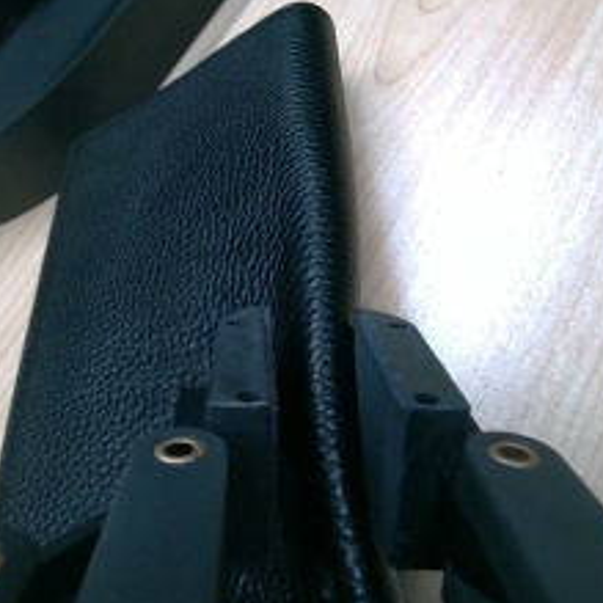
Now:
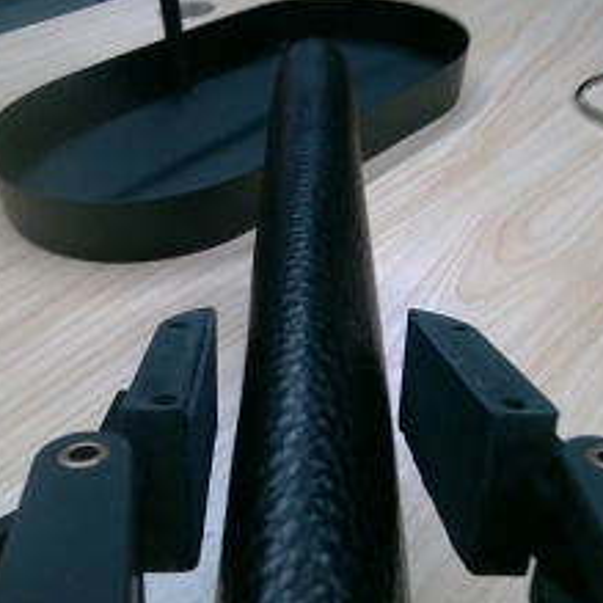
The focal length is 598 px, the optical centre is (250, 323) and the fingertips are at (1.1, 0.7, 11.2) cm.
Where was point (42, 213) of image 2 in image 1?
out of view
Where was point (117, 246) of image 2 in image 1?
[18, 189]
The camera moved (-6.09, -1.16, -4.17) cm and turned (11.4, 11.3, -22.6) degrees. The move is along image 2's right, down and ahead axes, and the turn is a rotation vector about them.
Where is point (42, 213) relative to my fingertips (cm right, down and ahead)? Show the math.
Same point in image 1: out of view, so can't triangulate
Estimated depth: about 25.2 cm
Right of the camera = (x - centre x) * depth / focal length = (42 - 250) * 25.2 / 598 = -8.8 cm
Down from the camera = (y - centre y) * depth / focal length = (213 - 323) * 25.2 / 598 = -4.6 cm
From the fingertips = (right, down, depth) - fingertips = (-8.8, -4.6, 25.2) - (1.1, 0.7, 11.2) = (-9.9, -5.3, 14.0) cm
Would the fingertips close on that exact spot? no
